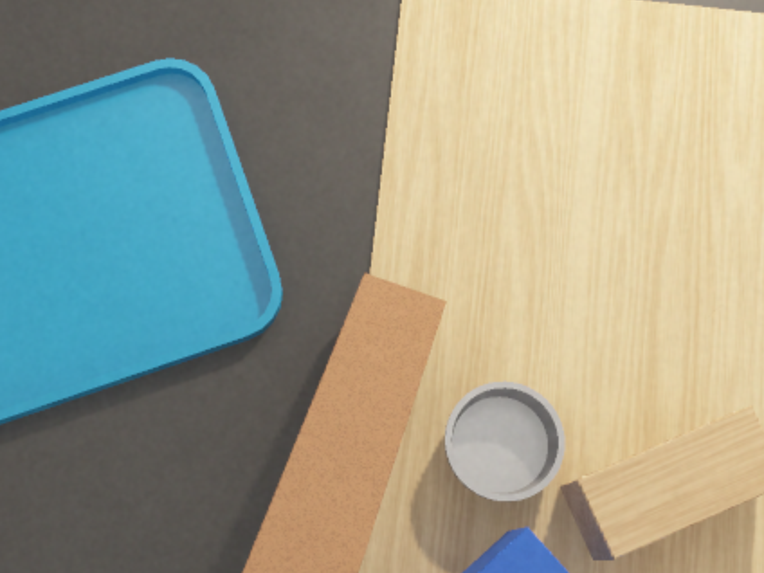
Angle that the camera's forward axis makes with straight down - 13 deg
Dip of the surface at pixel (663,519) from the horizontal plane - 0 deg
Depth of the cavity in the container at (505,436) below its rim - 1.7 centimeters
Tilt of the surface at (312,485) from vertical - 56 deg
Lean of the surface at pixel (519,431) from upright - 90 deg
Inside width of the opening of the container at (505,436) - 4.9 centimeters
